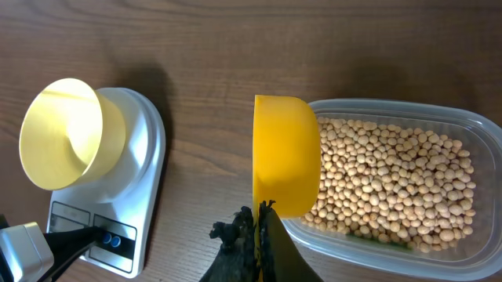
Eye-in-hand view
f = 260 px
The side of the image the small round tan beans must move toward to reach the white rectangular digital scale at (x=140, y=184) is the left.
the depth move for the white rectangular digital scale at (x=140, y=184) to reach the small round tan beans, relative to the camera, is closer
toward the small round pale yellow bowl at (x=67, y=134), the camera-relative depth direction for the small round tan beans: farther
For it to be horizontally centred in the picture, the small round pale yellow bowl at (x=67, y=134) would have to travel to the right.
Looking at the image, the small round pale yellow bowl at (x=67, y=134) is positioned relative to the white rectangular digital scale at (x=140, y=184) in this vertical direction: up.
